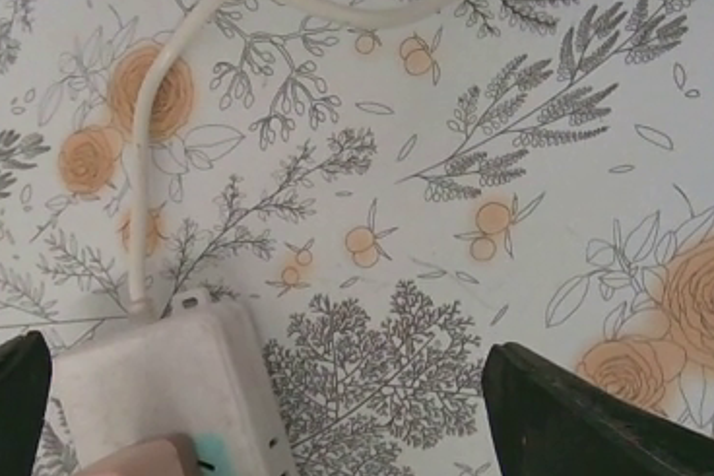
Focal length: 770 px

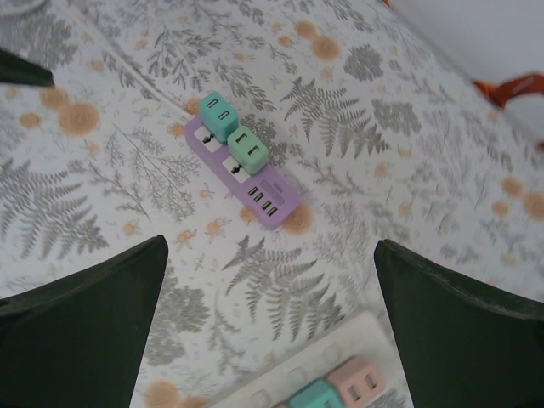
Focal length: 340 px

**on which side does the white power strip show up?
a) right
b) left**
a) right

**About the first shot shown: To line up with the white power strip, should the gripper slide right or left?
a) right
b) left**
b) left

